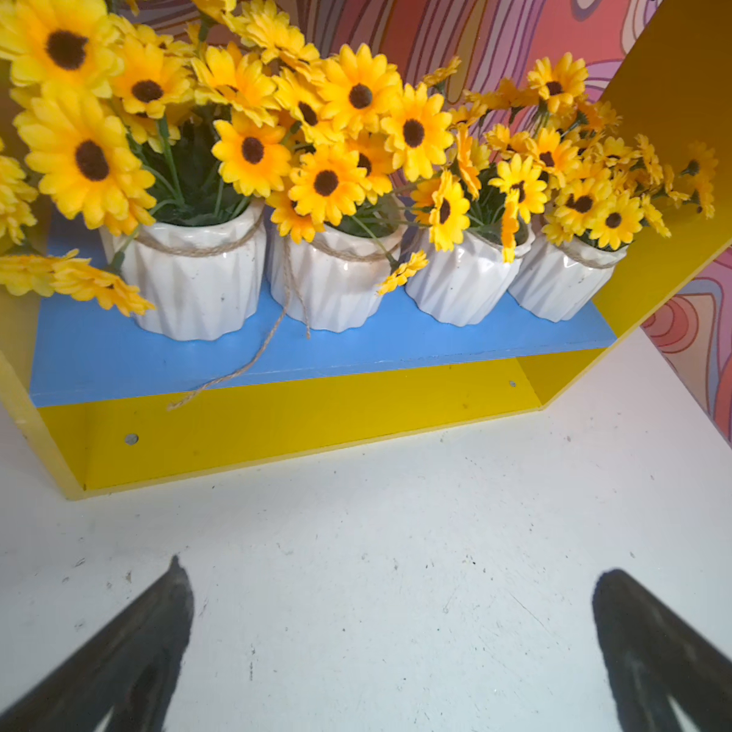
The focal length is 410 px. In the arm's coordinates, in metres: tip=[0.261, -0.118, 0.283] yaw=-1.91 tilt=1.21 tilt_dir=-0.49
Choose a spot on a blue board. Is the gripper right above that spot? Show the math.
Blue board: at (100, 359)
Going straight down, the gripper lands at: (256, 689)
Offset right in the picture ~ -0.130 m
Offset up in the picture ~ 0.132 m
Picture right, in the arm's axes = (cos(yaw), sin(yaw)) = (cos(-1.91), sin(-1.91)) = (-0.333, -0.943)
Picture up, in the arm's axes = (-sin(yaw), cos(yaw)) = (0.943, -0.333)
Move = offset right * picture right + offset up * picture up = -0.130 * (-0.333, -0.943) + 0.132 * (0.943, -0.333) = (0.168, 0.079) m
Target = tip + move = (0.261, -0.118) + (0.168, 0.079) = (0.429, -0.039) m
Length of the move = sqrt(0.168**2 + 0.079**2) = 0.186 m
Lined up (within 0.02 m)? 0.186 >= 0.02, so no
